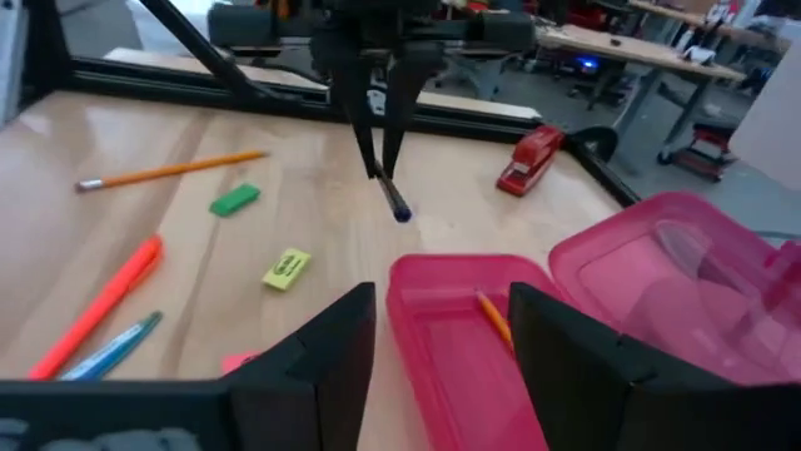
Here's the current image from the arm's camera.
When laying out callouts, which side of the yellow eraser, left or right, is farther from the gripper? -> Left
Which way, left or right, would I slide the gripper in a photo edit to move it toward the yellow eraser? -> Left
